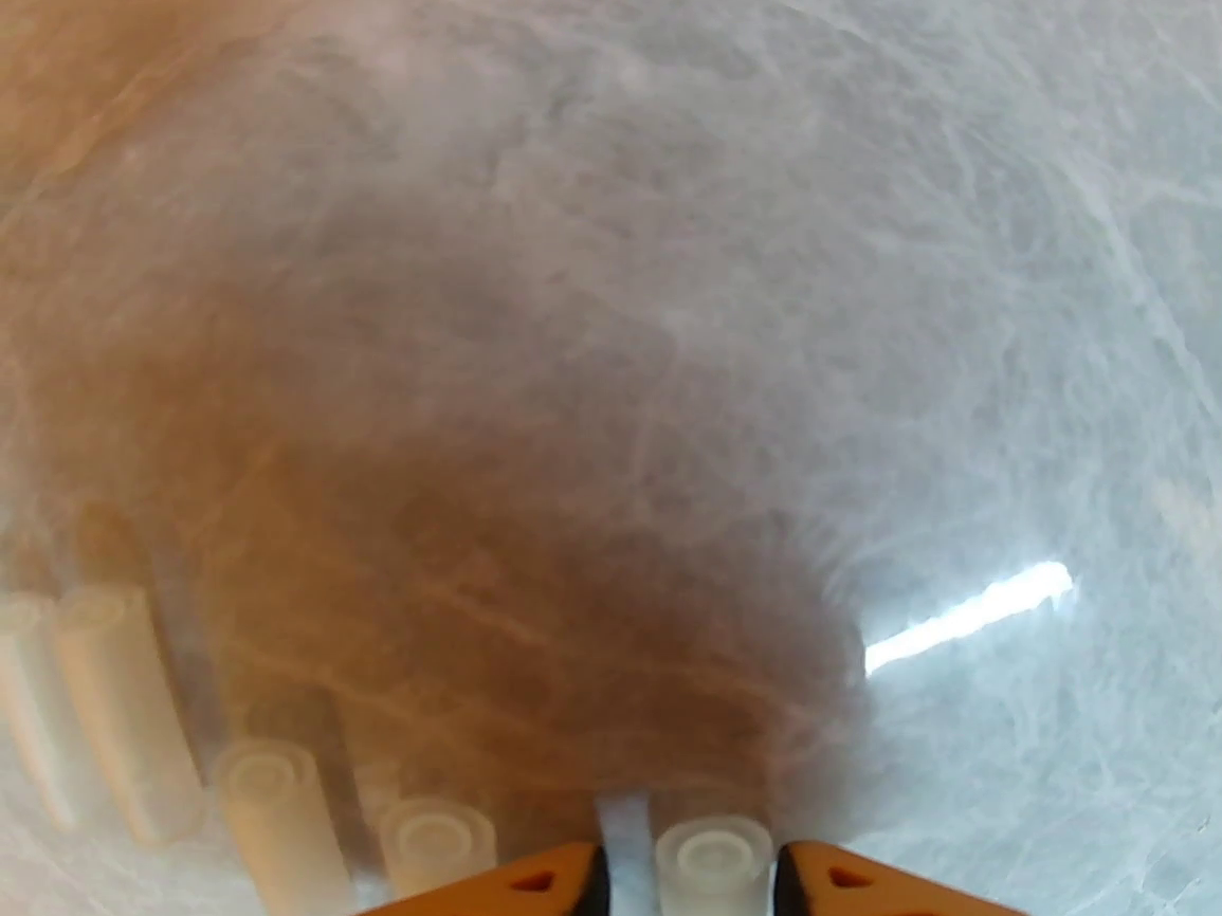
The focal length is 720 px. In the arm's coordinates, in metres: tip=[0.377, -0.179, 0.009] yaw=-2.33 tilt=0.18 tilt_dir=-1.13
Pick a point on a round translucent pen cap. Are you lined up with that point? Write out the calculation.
Round translucent pen cap: at (435, 843)
Where the gripper would land: (637, 836)
Error right in the picture ≈ -0.027 m
Error up in the picture ≈ 0.004 m
Picture right, in the arm's axes = (cos(yaw), sin(yaw)) = (cos(-2.33), sin(-2.33)) = (-0.688, -0.725)
Picture up, in the arm's axes = (-sin(yaw), cos(yaw)) = (0.725, -0.688)
Move = error right · picture right + error up · picture up = -0.027 · (-0.688, -0.725) + 0.004 · (0.725, -0.688) = (0.021, 0.017) m
Target = tip + move = (0.377, -0.179) + (0.021, 0.017) = (0.398, -0.162) m
Distance to move = √(0.021² + 0.017²) = 0.027 m
Lined up (within 0.02 m)? 0.027 ≥ 0.02, so no
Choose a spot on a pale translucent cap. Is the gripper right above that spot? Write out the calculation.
Pale translucent cap: at (101, 633)
Where the gripper would land: (637, 836)
Error right in the picture ≈ -0.070 m
Error up in the picture ≈ 0.036 m
Picture right, in the arm's axes = (cos(yaw), sin(yaw)) = (cos(-2.33), sin(-2.33)) = (-0.688, -0.725)
Picture up, in the arm's axes = (-sin(yaw), cos(yaw)) = (0.725, -0.688)
Move = error right · picture right + error up · picture up = -0.070 · (-0.688, -0.725) + 0.036 · (0.725, -0.688) = (0.074, 0.026) m
Target = tip + move = (0.377, -0.179) + (0.074, 0.026) = (0.451, -0.153) m
Distance to move = √(0.074² + 0.026²) = 0.078 m
Lined up (within 0.02 m)? 0.078 ≥ 0.02, so no
